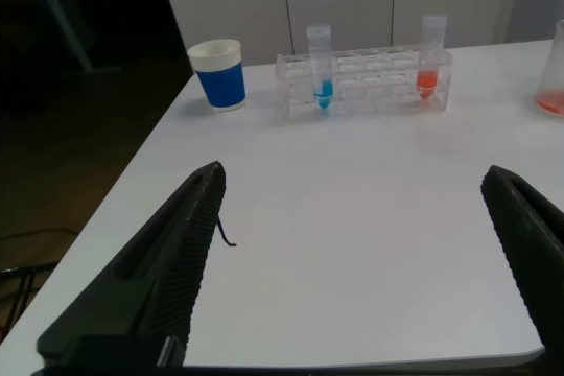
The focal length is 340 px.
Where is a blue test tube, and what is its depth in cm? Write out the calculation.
Position in the image: (318, 30)
Edge pixels: (318, 24), (322, 107)
Apparent span = √((322 − 318)² + (107 − 24)²) = 83 px
Physical span ≈ 10.9 cm
Depth = focal length × physical span ÷ apparent span = 340 × 10.9 ÷ 83 = 44.7 cm
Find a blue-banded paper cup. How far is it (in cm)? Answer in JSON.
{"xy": [215, 56], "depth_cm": 47.4}
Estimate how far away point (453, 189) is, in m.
0.358
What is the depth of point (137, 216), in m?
0.366
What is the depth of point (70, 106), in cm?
257.3
